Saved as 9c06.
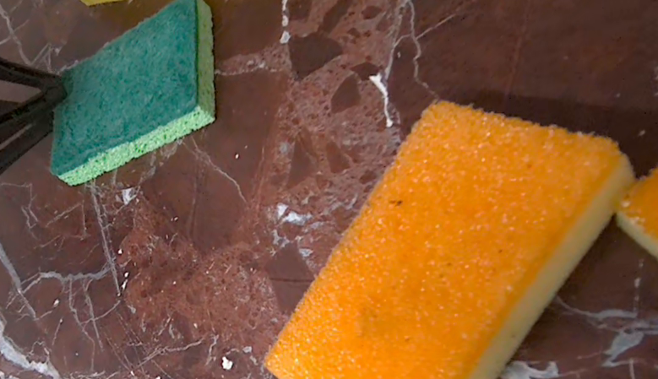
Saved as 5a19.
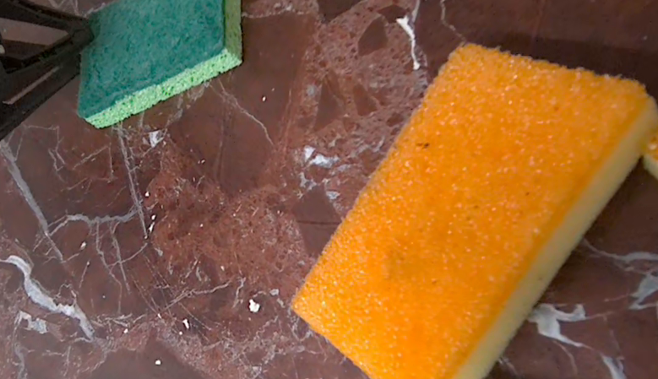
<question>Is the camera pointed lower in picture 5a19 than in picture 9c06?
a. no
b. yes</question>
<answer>b</answer>
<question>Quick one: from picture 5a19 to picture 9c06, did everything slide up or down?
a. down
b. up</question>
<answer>a</answer>
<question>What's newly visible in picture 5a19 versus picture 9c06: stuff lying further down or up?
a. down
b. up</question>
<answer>a</answer>
